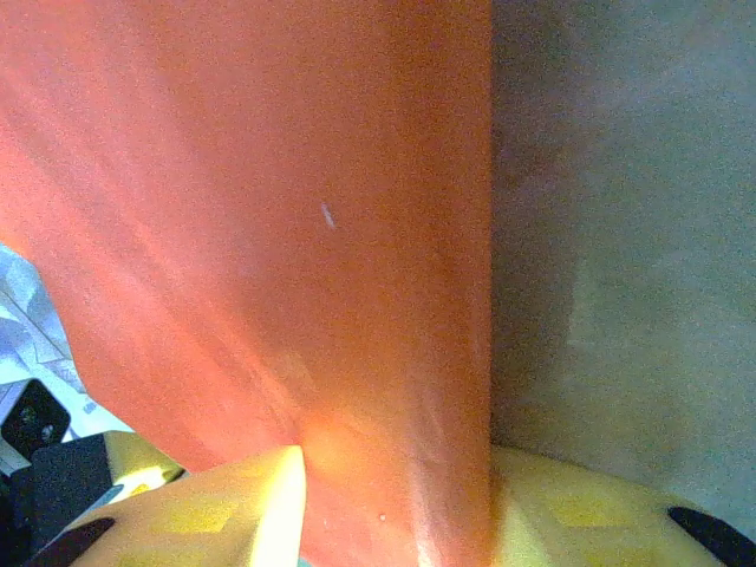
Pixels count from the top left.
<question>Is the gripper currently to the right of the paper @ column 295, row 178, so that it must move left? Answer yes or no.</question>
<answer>yes</answer>
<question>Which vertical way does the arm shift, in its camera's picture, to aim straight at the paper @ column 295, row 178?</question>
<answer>up</answer>
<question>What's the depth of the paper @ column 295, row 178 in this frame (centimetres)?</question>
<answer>6.9 cm</answer>
